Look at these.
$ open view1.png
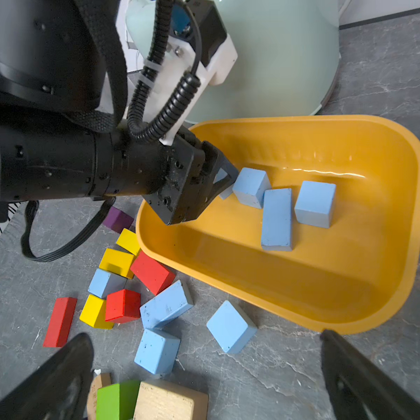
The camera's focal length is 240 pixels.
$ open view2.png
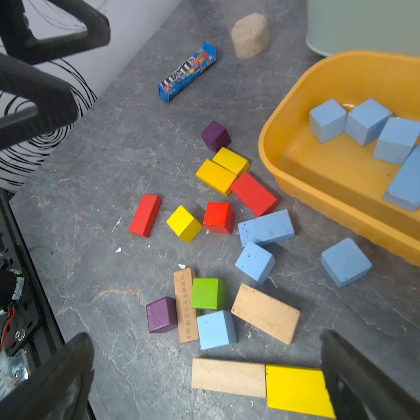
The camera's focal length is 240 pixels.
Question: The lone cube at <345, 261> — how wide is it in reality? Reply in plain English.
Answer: 3.4 centimetres wide.

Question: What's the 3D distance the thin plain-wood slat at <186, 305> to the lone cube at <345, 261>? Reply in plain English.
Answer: About 17.1 centimetres, straight-line.

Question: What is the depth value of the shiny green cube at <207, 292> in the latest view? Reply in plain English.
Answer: About 25.2 centimetres.

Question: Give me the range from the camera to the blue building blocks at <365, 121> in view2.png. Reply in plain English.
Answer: I'd say 25.4 centimetres.

